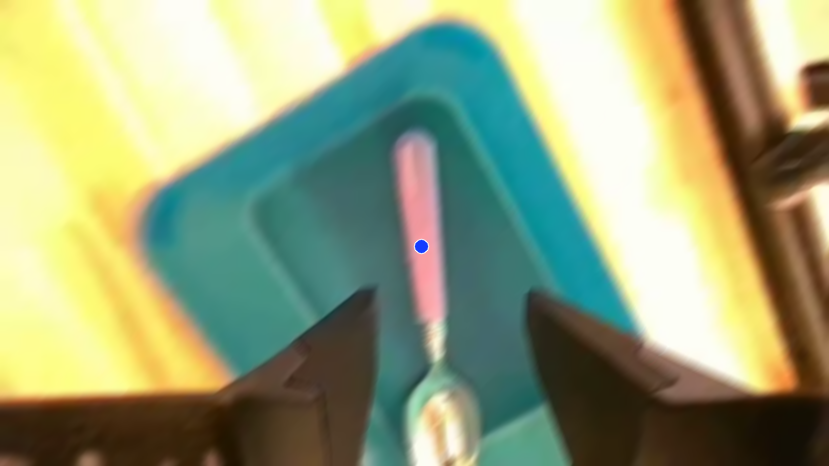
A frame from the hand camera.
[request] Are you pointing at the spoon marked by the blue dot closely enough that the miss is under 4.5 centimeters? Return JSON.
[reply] {"result": true}
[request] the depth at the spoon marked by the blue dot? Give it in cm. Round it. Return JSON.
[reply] {"result_cm": 20}
